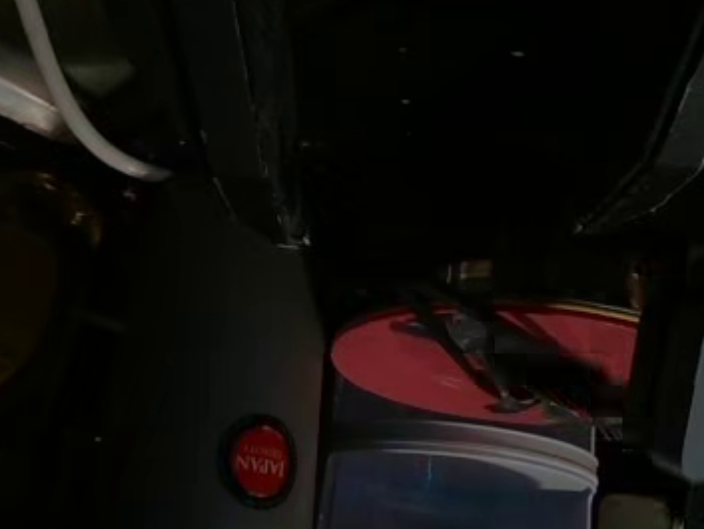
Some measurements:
Of the spot at (x=146, y=414) and the spot at (x=687, y=156), the camera is farther from the spot at (x=146, y=414).
The depth of the spot at (x=302, y=388) is 430 mm.
Between the spot at (x=338, y=362) and the spot at (x=206, y=422), the nearer to the camera turns out to be the spot at (x=206, y=422).
